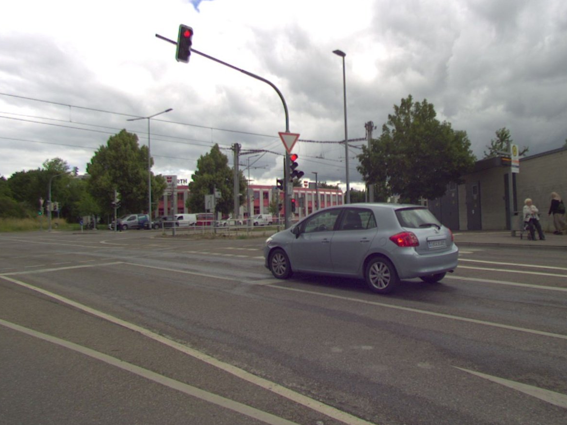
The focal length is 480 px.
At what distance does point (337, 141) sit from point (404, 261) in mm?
32727

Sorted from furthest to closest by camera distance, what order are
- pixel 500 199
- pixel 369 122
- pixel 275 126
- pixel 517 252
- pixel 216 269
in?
pixel 369 122, pixel 500 199, pixel 275 126, pixel 517 252, pixel 216 269

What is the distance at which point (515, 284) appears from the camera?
8.18 m

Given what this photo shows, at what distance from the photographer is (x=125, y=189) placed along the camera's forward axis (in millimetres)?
63750

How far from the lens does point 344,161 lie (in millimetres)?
20954

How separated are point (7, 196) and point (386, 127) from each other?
7122 cm

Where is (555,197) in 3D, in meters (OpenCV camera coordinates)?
(10.70, -0.55, 18.23)

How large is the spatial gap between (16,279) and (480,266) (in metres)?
10.2

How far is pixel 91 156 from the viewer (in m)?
64.2

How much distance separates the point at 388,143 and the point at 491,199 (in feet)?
20.5

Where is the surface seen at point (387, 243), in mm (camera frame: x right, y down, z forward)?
(1707, 497, 7792)

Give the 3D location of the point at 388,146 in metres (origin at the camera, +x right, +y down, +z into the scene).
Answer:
(5.47, -3.32, 24.50)

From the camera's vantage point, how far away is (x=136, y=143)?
217ft

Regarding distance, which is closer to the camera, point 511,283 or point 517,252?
point 511,283

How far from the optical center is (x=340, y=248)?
28.2 ft

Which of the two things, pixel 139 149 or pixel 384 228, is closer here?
pixel 384 228

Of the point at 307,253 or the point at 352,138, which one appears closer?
the point at 307,253

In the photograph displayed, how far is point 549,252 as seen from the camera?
1264 centimetres

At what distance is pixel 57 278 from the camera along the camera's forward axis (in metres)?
11.0

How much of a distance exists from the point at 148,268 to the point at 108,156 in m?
54.8

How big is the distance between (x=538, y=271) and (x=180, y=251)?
460 inches

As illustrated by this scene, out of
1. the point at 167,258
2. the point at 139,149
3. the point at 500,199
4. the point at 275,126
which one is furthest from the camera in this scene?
the point at 139,149

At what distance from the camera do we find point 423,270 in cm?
767
